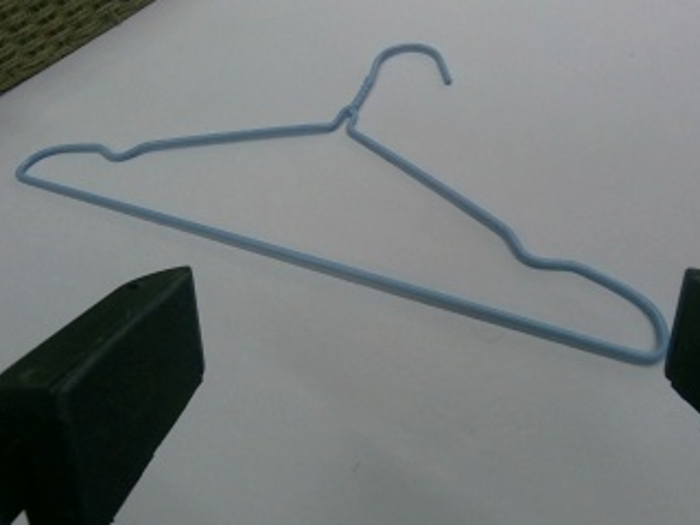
The real-world distance between the spot at (265, 353) and the basket seen at (22, 42) is approximately 34.7 centimeters.
Seen from the camera, of the basket seen at (22, 42) and the spot at (416, 257) the further one is the basket seen at (22, 42).
Of the spot at (261, 77) and the spot at (394, 475), nearest the camera position is the spot at (394, 475).
